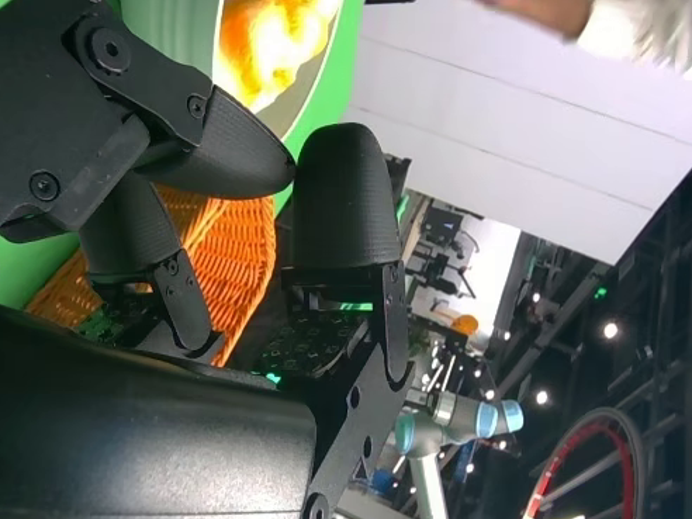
<question>Check which of the spot at x=595, y=182 and the spot at x=678, y=259 is farther from the camera.
Options: the spot at x=595, y=182 | the spot at x=678, y=259</question>
<answer>the spot at x=678, y=259</answer>
<question>Compute the depth of the spot at x=619, y=341 in camera coordinates.
Options: 2.36 m | 5.10 m</question>
<answer>5.10 m</answer>
<question>Work out how far the spot at x=158, y=30 is from the camera's viewpoint.
Options: 0.18 m | 0.44 m | 0.12 m | 0.28 m</question>
<answer>0.28 m</answer>
<question>Estimate depth: the spot at x=497, y=47.
Options: 1.07 m | 2.24 m</question>
<answer>2.24 m</answer>
